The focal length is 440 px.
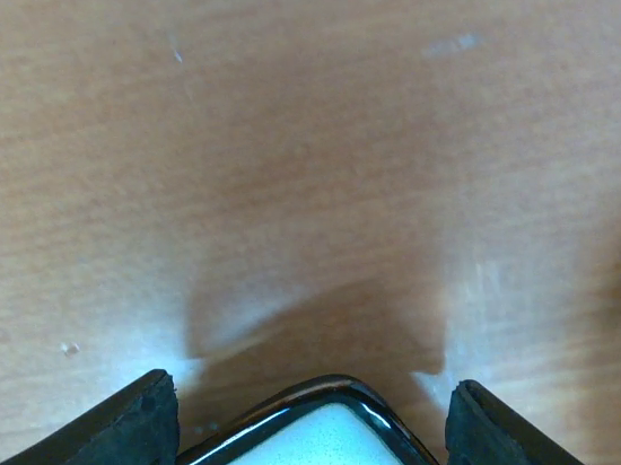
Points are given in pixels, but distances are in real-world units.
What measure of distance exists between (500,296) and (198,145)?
0.073 metres

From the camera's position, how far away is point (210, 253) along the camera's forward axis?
0.097m

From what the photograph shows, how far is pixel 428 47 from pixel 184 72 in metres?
0.047

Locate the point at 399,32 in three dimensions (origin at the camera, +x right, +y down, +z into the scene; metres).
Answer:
(0.017, -0.038, 0.084)

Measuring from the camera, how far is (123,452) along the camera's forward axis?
0.069 m

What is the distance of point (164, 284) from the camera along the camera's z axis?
0.099m

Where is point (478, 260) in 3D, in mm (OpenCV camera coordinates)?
(37, 6, 96)

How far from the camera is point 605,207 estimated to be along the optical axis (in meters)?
0.092

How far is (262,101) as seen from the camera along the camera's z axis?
8.8 cm

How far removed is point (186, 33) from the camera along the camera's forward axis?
85 mm

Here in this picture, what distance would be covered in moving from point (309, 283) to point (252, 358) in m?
0.024

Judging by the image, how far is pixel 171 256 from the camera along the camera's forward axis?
0.097 metres

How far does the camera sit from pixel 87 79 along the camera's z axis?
0.286ft

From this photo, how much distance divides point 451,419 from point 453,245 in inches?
1.46

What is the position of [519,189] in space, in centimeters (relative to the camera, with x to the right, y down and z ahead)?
(4.4, -0.9, 9.2)

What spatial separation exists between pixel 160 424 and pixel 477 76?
0.091 m

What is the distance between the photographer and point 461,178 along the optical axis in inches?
3.60
